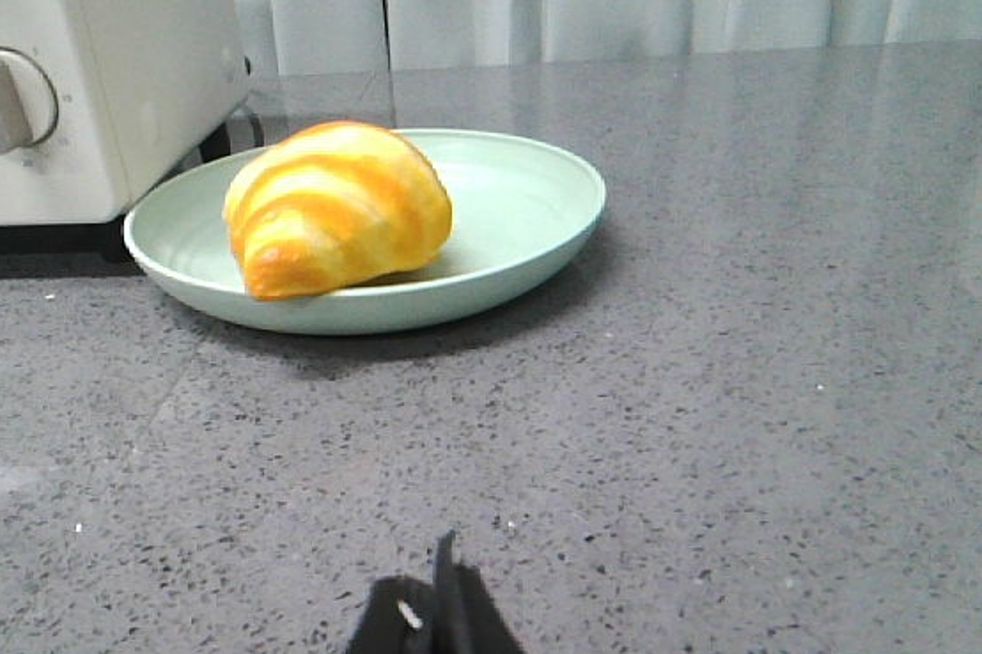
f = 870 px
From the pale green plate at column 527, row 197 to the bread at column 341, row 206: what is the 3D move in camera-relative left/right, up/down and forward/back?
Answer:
Left by 7.6 centimetres, down by 3.0 centimetres, back by 11.7 centimetres
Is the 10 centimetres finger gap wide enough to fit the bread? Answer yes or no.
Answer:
Yes
